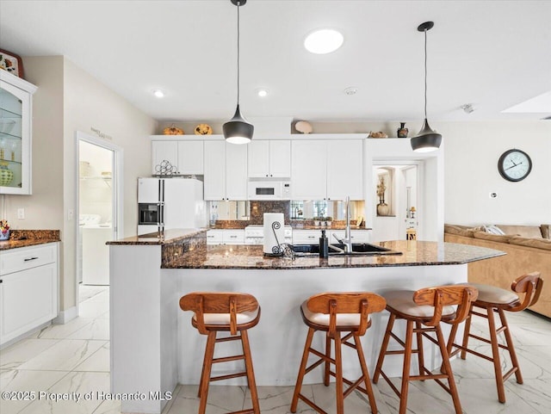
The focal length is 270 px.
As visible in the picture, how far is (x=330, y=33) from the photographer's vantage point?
7.82ft

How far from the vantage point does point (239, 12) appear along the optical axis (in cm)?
213

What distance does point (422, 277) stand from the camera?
202 centimetres

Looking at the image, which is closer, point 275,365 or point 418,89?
point 275,365

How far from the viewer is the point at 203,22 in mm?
2260

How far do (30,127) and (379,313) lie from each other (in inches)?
146

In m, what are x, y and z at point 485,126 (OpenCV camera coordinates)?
(3.77, -1.43, 4.91)

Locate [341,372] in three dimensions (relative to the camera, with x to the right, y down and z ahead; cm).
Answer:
(35, 87, 144)

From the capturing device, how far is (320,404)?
1.73 metres

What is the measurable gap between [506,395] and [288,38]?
3.19 meters

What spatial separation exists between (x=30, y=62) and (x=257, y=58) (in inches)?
92.8

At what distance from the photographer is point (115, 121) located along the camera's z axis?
3.67 metres

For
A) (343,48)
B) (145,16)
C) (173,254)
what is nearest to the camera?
(173,254)

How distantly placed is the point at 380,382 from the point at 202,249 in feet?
5.46

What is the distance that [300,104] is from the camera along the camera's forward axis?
4.07 meters

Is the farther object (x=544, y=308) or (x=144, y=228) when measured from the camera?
(x=144, y=228)

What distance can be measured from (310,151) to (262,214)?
4.52 feet

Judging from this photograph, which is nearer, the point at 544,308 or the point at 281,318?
the point at 281,318

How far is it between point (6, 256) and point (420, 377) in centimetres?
323

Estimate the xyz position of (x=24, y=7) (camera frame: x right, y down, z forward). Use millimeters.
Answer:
(-1942, -1546, 2123)

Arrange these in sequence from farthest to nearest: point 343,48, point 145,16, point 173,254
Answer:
point 343,48 → point 145,16 → point 173,254

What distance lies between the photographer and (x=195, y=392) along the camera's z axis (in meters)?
1.82

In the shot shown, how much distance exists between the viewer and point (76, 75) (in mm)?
2992
